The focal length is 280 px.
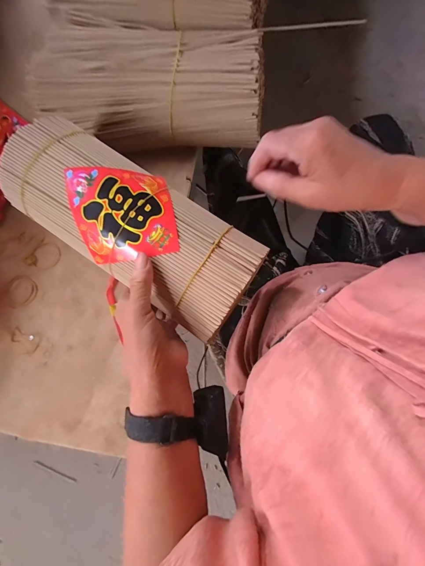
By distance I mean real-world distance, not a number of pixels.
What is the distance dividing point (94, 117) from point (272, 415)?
1.465 feet

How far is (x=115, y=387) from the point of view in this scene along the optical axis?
0.397 meters

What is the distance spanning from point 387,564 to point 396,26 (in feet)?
5.094

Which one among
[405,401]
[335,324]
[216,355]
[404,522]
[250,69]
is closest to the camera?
[404,522]

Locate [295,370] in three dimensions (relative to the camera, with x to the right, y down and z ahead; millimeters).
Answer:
(74, 78, 252)

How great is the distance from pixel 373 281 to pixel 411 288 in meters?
0.033

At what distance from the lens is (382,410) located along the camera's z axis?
185 millimetres

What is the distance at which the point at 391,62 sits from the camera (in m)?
1.075

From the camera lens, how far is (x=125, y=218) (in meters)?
0.310

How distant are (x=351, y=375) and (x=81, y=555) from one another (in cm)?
96.6

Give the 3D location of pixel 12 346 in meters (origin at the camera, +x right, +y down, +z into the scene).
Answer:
(-0.290, 0.092, 0.410)

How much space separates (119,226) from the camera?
310 mm

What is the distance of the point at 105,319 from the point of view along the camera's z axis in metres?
0.413

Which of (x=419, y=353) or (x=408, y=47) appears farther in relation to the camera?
(x=408, y=47)

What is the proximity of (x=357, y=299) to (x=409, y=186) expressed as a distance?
0.111m

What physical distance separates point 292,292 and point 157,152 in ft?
1.007

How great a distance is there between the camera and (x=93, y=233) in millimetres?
322

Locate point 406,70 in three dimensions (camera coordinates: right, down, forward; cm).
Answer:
(73.5, -80.6, 107.5)

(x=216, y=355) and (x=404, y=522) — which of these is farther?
(x=216, y=355)

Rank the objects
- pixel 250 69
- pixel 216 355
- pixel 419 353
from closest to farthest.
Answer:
pixel 419 353 → pixel 250 69 → pixel 216 355

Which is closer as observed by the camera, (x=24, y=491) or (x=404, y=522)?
(x=404, y=522)

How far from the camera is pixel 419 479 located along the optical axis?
0.477ft

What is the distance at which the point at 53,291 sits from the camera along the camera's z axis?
1.397ft
